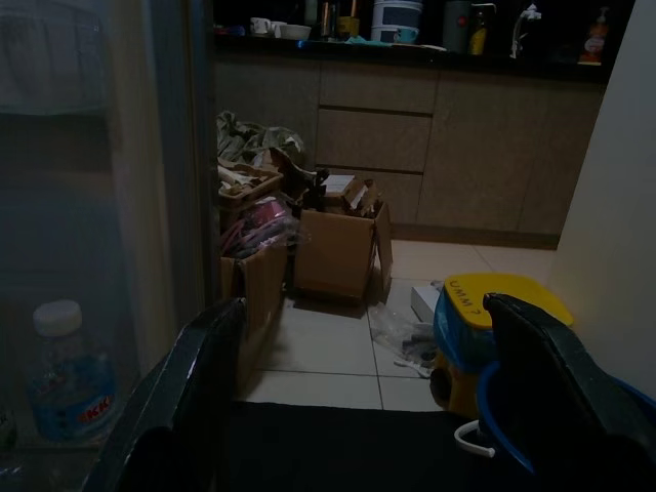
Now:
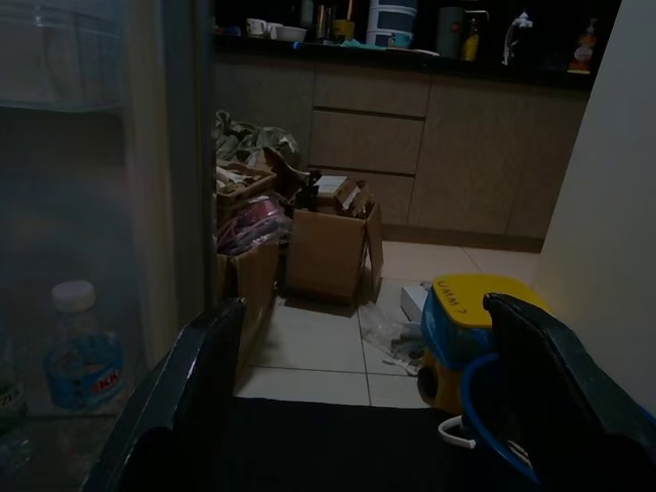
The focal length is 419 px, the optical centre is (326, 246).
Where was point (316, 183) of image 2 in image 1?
[323, 183]
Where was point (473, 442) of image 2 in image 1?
[492, 450]
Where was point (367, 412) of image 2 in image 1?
[379, 416]
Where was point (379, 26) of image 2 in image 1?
[384, 22]
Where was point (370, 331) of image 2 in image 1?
[381, 332]
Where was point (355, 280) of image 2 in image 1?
[364, 280]
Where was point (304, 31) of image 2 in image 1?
[309, 29]
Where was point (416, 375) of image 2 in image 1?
[429, 377]
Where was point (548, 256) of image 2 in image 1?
[565, 254]
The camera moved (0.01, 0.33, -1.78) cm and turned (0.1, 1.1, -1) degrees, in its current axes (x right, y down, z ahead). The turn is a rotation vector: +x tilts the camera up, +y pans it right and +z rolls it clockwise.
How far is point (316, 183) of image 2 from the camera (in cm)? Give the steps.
Match in image 1: (323, 183)
Lens distortion: small
Without the rotation = (323, 183) rotated by (-0.1, -1.1, 1) degrees = (316, 184)
Disparity in y = 184 − 183 = 1 px, too small to triangulate
Estimated depth ≈ 118.6 cm
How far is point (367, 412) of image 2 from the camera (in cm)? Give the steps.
Match in image 1: (379, 416)
Lens distortion: small
Without the rotation = (379, 416) rotated by (-0.1, -1.1, 1) degrees = (368, 417)
Disparity in y = 417 − 412 = 5 px, too small to triangulate
Estimated depth ≈ 86.2 cm
